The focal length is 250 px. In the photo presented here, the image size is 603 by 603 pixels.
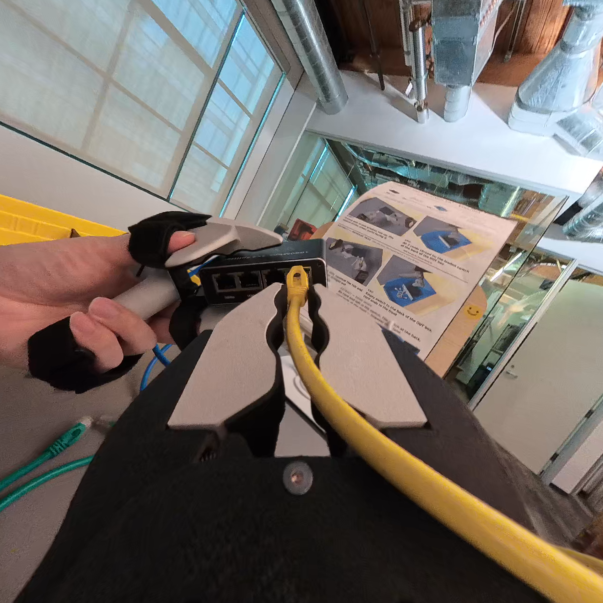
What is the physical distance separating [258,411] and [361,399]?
0.093 ft

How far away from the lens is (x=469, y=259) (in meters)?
0.427

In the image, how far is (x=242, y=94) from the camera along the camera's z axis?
2908 millimetres

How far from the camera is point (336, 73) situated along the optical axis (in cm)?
274.6

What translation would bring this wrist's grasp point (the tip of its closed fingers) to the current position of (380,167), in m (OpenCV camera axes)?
(1.191, -2.010, 3.664)

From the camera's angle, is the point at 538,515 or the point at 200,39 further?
the point at 200,39

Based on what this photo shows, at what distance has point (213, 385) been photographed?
0.074 metres

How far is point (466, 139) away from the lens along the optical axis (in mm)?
2421

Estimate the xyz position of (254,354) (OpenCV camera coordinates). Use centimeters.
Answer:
(-1.6, 1.8, 8.5)

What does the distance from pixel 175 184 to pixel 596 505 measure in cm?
615.0

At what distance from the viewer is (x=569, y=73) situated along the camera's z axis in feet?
5.510

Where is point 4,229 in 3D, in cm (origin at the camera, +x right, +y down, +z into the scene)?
(-44.2, -10.7, 37.6)

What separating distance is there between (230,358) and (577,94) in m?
2.988

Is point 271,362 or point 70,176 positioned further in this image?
point 70,176

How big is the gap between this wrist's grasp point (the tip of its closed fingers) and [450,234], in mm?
433

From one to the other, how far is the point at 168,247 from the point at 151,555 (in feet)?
0.507

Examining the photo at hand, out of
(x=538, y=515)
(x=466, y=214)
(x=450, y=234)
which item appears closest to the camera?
(x=450, y=234)

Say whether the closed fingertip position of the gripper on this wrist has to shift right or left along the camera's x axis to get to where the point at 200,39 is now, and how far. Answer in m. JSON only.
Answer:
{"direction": "left", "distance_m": 0.943}

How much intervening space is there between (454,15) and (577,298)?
348.3 cm

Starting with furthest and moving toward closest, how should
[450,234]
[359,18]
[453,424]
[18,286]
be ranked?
[359,18], [450,234], [18,286], [453,424]

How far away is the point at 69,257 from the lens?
0.151 metres

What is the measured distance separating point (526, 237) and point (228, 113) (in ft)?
12.456

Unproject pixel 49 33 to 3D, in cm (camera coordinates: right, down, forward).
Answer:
(-173.6, -184.7, 174.5)

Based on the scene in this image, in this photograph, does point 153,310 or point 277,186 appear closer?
point 153,310

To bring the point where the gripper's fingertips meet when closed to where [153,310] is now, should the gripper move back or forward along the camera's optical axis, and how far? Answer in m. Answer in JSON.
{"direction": "forward", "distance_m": 0.034}

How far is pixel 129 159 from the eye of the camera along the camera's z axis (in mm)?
2413

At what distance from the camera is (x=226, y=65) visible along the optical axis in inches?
103.89
